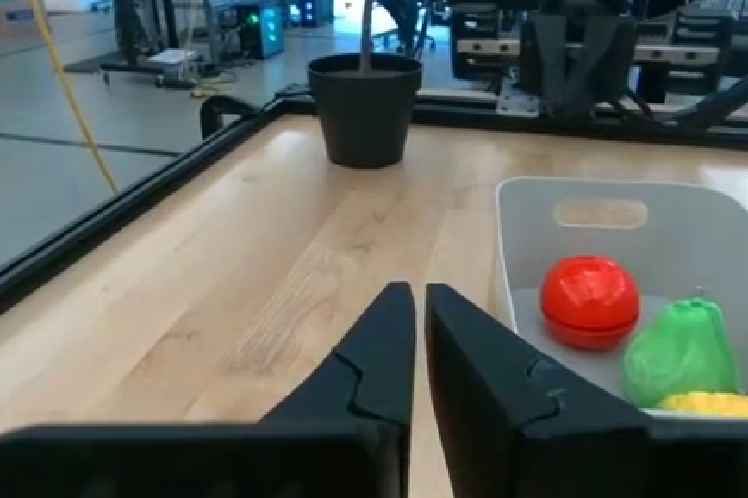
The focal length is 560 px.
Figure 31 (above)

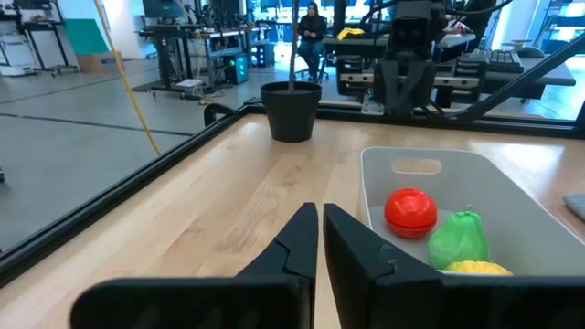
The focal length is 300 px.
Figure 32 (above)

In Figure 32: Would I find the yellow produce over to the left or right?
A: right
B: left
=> A
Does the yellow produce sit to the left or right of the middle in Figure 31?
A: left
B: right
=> B
